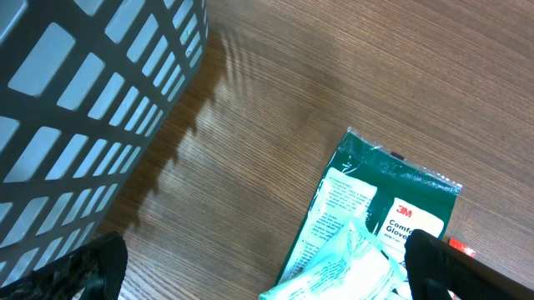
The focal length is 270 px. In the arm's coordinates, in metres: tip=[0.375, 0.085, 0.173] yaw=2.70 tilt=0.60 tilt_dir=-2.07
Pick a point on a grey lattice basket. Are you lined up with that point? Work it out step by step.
Grey lattice basket: at (101, 57)
Where the gripper would land if lowered vertically: (260, 208)
Error right in the picture ≈ -0.074 m
Error up in the picture ≈ 0.078 m
Picture right, in the arm's axes = (cos(yaw), sin(yaw)) = (cos(2.70), sin(2.70)) = (-0.904, 0.427)
Picture up, in the arm's axes = (-sin(yaw), cos(yaw)) = (-0.427, -0.904)
Move = error right × picture right + error up × picture up = -0.074 × (-0.904, 0.427) + 0.078 × (-0.427, -0.904) = (0.034, -0.102) m
Target = tip + move = (0.375, 0.085) + (0.034, -0.102) = (0.409, -0.017) m
Length of the move = √(0.034² + (-0.102)²) = 0.108 m
Lined up (within 0.02 m)? 0.108 ≥ 0.02, so no
